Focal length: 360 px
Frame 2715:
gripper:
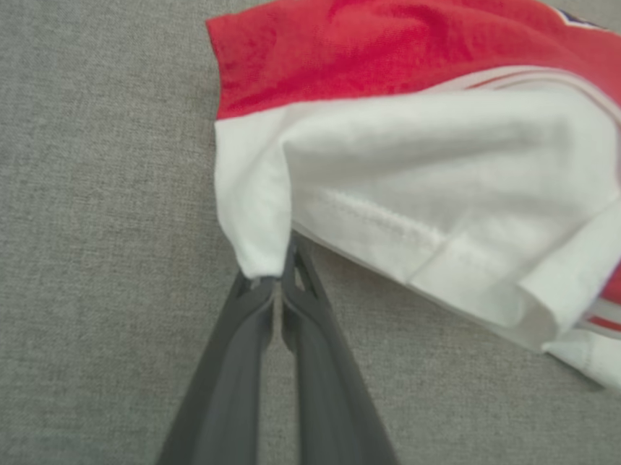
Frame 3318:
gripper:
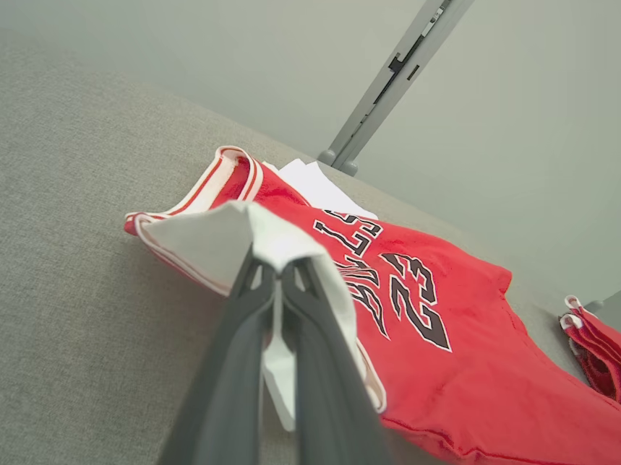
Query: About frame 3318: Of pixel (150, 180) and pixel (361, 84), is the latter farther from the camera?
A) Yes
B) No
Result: A
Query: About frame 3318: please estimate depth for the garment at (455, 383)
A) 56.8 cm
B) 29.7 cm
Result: B
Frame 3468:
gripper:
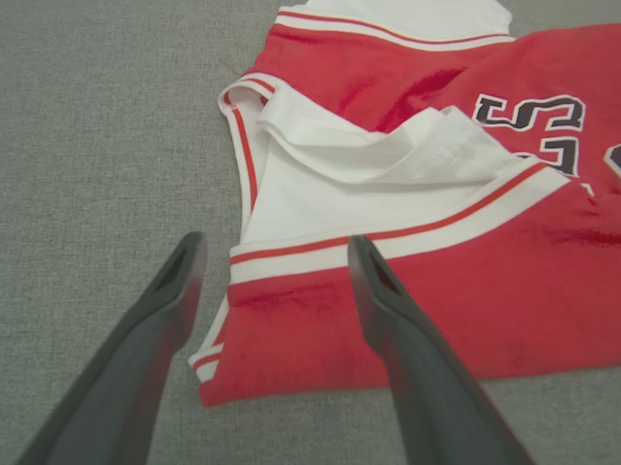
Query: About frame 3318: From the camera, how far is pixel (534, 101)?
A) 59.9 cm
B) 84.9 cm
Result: B
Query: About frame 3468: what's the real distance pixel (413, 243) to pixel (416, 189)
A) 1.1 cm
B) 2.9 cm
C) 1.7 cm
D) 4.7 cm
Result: B
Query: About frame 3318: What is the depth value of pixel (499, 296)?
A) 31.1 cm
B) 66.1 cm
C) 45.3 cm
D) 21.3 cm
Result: C
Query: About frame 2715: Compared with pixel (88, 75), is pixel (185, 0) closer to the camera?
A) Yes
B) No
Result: B
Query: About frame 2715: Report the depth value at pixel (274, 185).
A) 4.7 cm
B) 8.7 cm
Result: B
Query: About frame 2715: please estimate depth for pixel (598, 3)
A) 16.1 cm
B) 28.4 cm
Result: B
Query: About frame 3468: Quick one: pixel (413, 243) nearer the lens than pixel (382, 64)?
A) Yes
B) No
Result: A
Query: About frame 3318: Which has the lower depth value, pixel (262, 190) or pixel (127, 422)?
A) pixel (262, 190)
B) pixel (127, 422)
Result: B
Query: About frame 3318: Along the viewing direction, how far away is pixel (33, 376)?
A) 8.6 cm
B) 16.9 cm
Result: B
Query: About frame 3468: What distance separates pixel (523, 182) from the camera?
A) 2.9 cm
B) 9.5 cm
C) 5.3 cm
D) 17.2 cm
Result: D
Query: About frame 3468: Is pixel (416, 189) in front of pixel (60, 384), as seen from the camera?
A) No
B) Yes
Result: A
